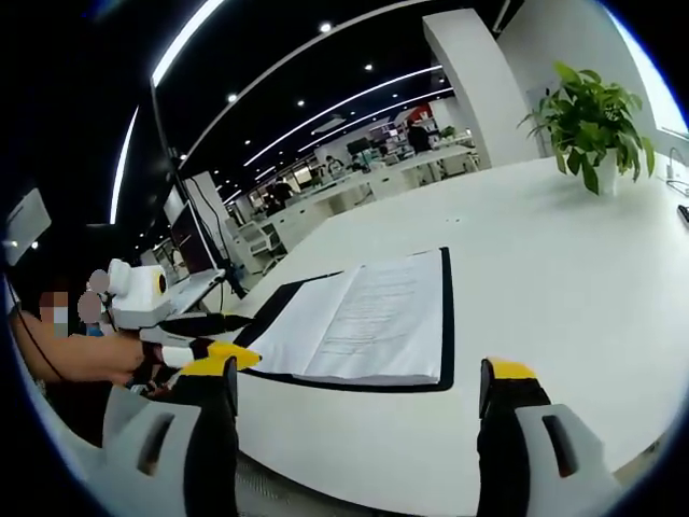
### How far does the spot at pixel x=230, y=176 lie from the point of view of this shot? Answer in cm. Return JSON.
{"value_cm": 496.1}

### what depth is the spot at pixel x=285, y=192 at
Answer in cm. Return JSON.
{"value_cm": 495.7}

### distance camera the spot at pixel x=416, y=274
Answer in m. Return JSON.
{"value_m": 0.405}

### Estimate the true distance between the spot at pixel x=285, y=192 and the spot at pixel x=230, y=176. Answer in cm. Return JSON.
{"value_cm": 171.1}

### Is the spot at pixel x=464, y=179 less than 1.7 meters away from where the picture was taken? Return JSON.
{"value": true}

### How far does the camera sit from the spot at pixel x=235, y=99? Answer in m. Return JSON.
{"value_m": 2.166}

